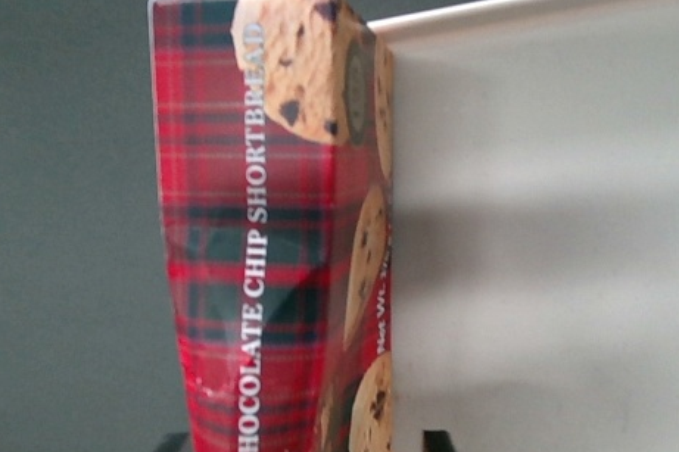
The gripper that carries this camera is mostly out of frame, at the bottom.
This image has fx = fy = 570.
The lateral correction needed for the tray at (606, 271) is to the right.
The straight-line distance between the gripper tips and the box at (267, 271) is 81 millimetres.
